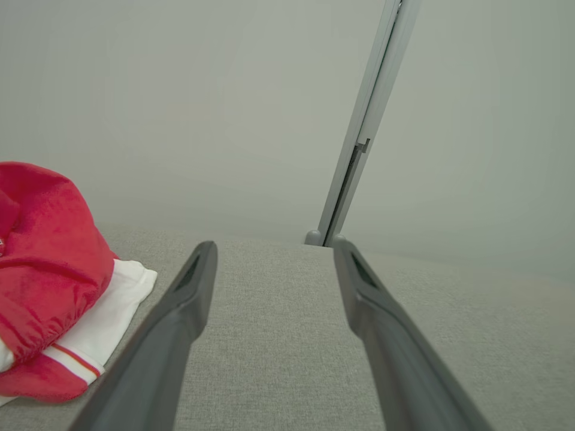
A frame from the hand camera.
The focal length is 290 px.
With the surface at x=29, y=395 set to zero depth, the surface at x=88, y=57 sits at 16.4 in.
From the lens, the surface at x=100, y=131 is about 25.7 in away.
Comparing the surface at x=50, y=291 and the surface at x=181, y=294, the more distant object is the surface at x=50, y=291.
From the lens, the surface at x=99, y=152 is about 26.5 in away.
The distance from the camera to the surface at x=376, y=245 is 33.7 in.
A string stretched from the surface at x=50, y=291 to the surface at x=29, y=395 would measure 2.7 in.
